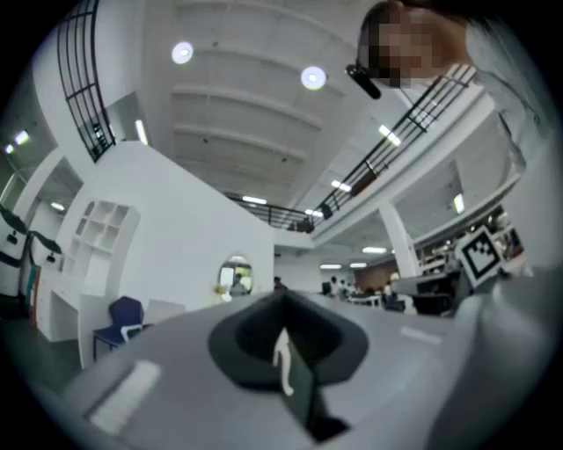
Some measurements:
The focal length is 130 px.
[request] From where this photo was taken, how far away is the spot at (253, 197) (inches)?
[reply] 258.7 in.
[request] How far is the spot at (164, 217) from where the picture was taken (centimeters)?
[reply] 142.2 cm.
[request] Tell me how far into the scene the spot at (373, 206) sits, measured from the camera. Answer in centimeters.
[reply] 224.0 cm.
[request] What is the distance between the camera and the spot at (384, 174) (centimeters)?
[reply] 197.9 cm.
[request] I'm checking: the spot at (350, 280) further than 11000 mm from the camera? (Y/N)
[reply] N.
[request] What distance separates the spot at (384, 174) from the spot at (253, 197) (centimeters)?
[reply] 569.0 cm.
